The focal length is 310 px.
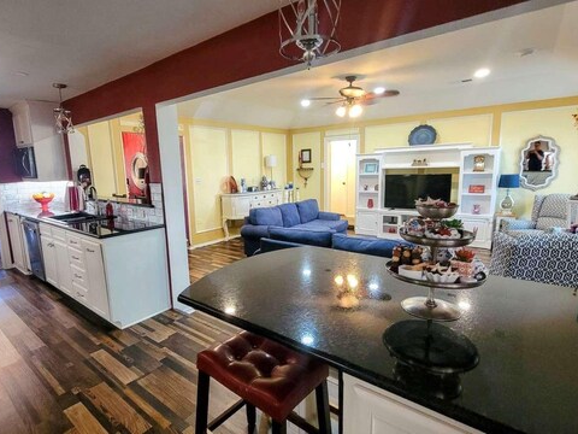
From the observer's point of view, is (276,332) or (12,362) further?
(12,362)

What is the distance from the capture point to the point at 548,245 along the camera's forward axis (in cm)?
253

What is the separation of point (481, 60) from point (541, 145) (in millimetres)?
2467

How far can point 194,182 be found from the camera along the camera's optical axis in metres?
5.81

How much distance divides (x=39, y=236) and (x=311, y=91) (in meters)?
4.44

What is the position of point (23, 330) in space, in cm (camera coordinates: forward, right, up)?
(279, -254, -108)

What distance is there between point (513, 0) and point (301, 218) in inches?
184

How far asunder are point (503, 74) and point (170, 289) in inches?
209

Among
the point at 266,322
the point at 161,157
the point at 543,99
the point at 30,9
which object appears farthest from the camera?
the point at 543,99

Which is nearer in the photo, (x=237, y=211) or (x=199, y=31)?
(x=199, y=31)

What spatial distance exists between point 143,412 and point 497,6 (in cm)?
281

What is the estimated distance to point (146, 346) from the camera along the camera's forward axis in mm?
2580

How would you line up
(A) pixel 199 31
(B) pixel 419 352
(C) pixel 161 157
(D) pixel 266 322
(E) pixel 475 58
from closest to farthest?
(B) pixel 419 352 < (D) pixel 266 322 < (A) pixel 199 31 < (C) pixel 161 157 < (E) pixel 475 58

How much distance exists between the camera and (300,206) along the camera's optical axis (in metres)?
5.95

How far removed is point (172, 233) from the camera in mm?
3110

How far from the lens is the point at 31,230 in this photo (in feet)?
12.1

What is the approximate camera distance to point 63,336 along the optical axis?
270 cm

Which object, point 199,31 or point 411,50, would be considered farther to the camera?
point 411,50

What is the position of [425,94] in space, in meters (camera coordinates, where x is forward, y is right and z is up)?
(5.63, 2.39, 2.16)

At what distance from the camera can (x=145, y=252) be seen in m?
2.96

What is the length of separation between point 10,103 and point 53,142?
2.28 ft

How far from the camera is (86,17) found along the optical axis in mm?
1873

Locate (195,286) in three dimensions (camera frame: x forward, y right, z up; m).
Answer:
(1.48, -0.46, -0.34)
